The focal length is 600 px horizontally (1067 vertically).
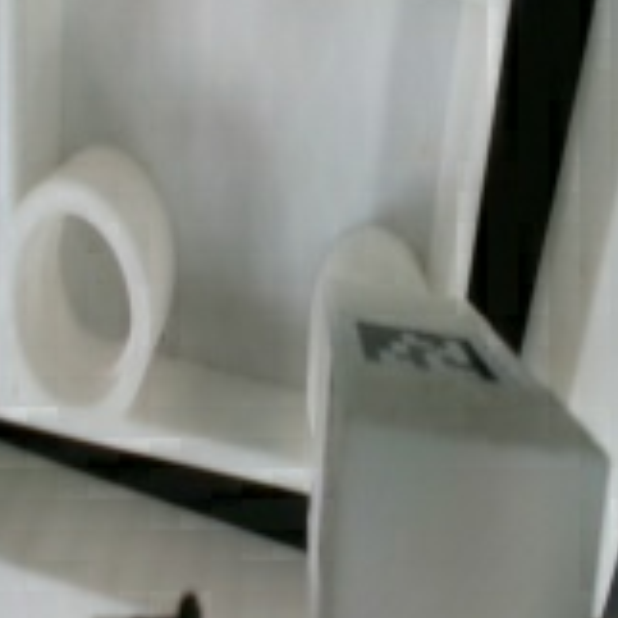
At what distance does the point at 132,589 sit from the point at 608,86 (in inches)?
4.99

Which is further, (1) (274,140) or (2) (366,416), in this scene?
(1) (274,140)

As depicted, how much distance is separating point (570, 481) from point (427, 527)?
0.015 metres

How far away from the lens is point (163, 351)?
0.514 feet

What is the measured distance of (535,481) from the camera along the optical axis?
6.2 cm

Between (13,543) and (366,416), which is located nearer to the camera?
(366,416)

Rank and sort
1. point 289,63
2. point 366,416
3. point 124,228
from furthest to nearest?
point 289,63, point 124,228, point 366,416

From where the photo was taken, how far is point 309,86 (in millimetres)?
151

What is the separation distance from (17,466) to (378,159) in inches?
4.03

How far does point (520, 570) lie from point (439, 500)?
0.033ft

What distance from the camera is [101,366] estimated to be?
142 millimetres

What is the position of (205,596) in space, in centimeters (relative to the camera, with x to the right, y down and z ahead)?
(-2.5, 4.0, 14.8)

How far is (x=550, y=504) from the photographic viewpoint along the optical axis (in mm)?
63

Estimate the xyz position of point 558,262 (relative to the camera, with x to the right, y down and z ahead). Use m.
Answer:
(0.061, -0.006, 0.145)

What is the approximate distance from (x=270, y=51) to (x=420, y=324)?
6.6cm

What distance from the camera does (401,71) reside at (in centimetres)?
15.0

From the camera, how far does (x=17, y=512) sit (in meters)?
0.150

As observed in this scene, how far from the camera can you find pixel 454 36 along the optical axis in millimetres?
148

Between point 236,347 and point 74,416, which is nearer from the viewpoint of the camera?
point 74,416

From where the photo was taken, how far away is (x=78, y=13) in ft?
0.475

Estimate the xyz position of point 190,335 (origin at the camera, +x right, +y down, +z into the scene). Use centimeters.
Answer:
(-3.1, 0.4, 15.8)

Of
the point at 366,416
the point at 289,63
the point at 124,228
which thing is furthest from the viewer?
the point at 289,63
